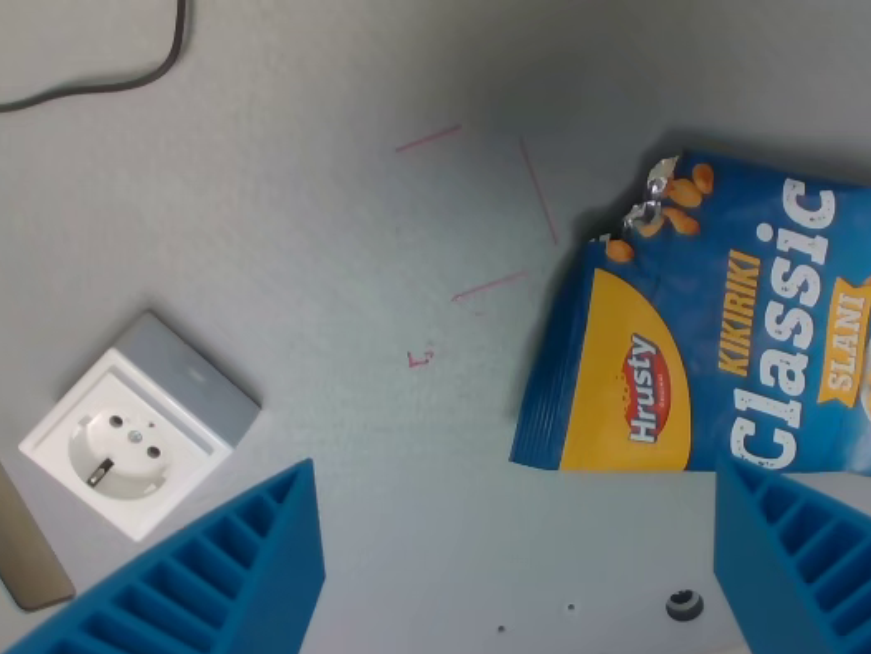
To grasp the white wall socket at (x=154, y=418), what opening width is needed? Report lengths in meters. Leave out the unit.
0.075
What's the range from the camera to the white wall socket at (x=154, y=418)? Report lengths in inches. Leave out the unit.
15.9
